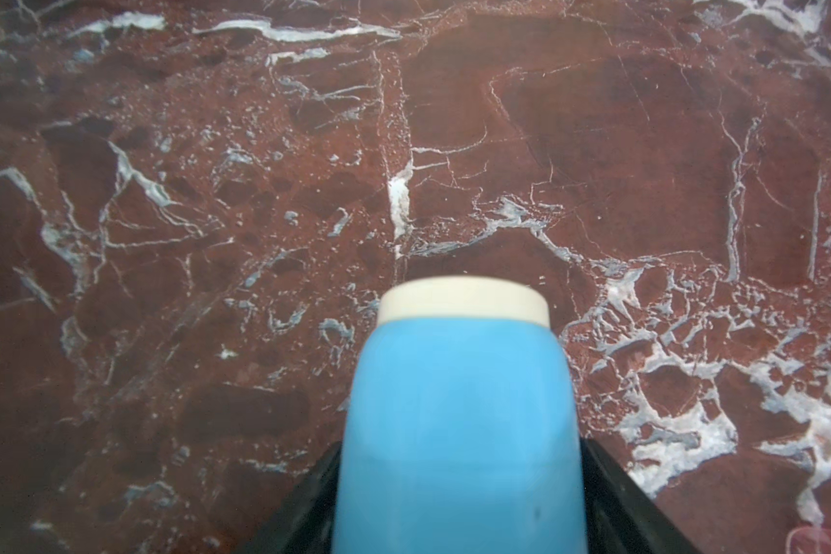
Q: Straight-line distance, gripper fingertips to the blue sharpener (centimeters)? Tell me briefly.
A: It's 3.8 centimeters.
